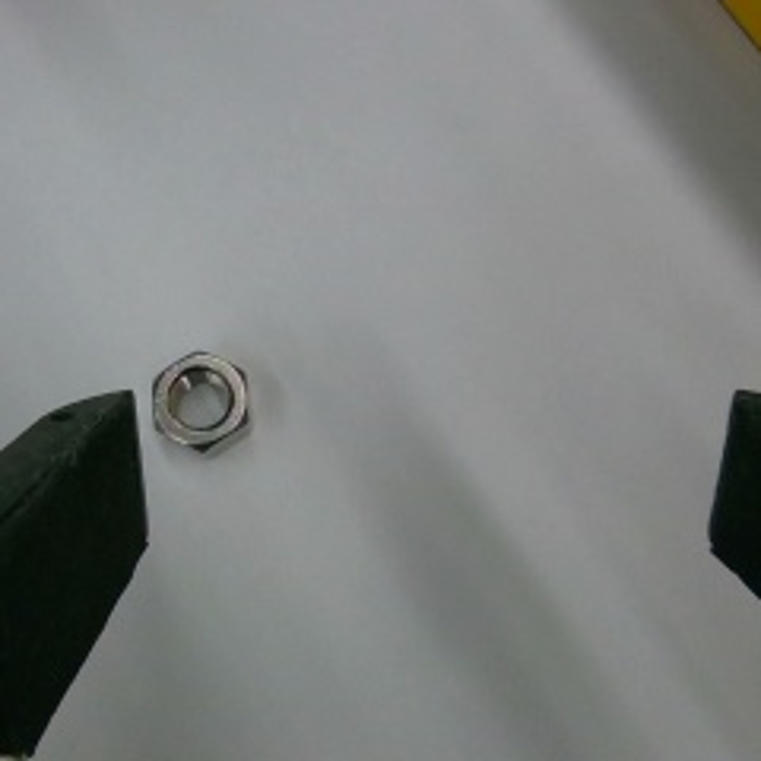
[request] Looking at the picture, what's the actual width of the small steel hex nut?
1. 9.6 centimetres 2. 2.1 centimetres 3. 4.5 centimetres
[reply] 2.
[request] So how far away from us is the small steel hex nut in this picture?
1. 15.9 centimetres 2. 4.8 centimetres 3. 8.7 centimetres 4. 2.6 centimetres
[reply] 1.
